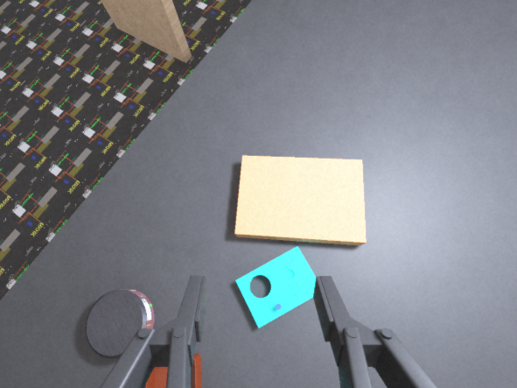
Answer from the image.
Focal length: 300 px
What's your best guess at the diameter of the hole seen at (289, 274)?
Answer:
1.4 cm
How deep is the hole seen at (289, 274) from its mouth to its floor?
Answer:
0.4 cm
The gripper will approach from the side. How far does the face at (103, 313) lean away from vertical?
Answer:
90 degrees
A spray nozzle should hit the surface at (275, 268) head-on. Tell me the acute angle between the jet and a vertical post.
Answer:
0 degrees
